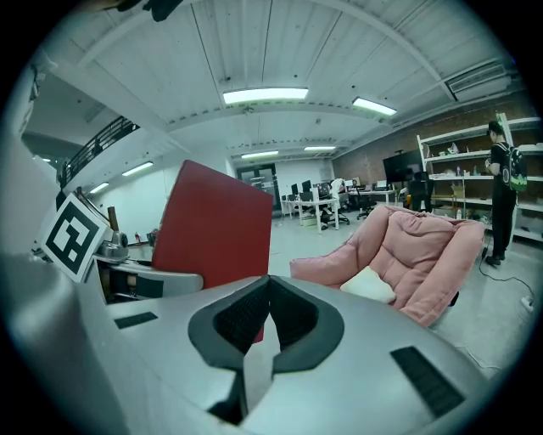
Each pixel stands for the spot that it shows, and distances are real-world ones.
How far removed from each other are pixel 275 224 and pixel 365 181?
374.1cm

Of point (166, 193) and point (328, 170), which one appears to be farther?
point (328, 170)

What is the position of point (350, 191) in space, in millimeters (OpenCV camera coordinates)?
(2932, -903, 4222)

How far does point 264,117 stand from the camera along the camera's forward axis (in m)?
2.481

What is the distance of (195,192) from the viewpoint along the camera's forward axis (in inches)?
5.97

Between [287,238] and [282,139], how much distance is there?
3100 mm

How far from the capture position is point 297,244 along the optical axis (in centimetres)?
244.5

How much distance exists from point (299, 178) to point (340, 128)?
7.689 feet

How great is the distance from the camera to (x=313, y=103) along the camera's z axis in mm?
2063

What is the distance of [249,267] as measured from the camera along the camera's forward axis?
188mm

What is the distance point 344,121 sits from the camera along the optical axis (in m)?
2.716

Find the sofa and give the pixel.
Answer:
[416,246]

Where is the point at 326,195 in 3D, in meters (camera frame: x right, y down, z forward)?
(1.226, -0.452, 2.700)

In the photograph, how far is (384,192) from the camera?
113.53 inches

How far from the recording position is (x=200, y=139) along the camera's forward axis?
2830 mm

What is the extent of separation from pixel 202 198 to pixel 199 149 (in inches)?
157.64

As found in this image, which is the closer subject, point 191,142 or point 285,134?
point 191,142

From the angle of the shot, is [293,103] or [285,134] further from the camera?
[285,134]
